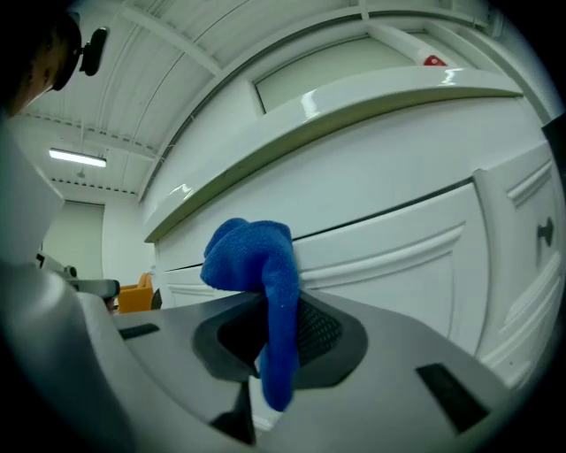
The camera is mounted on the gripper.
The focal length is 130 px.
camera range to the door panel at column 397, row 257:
4 inches
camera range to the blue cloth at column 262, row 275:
4 inches
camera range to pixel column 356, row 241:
4 inches
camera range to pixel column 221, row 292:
7 inches
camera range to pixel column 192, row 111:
55 inches
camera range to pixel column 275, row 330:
3 inches
